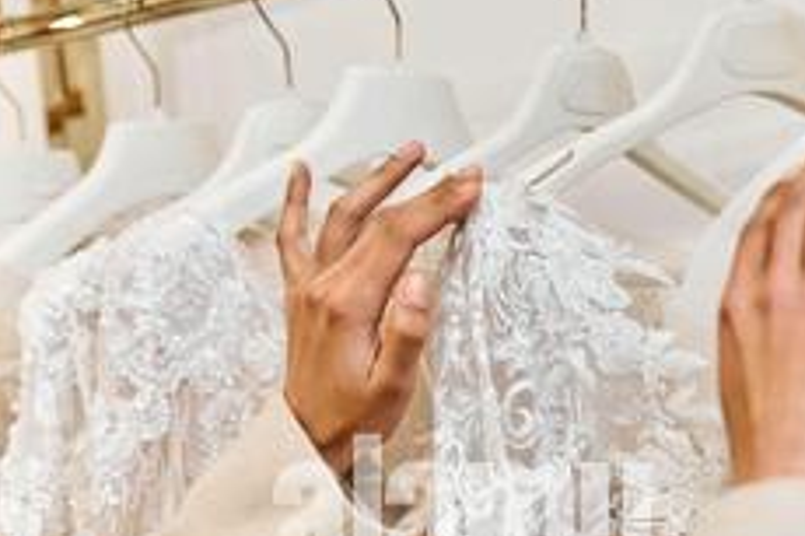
What's the camera's distance to the white hanger at column 712, row 75? A rough figure will do. Write numbers in words. Answer: One hundred fifty-nine centimetres.
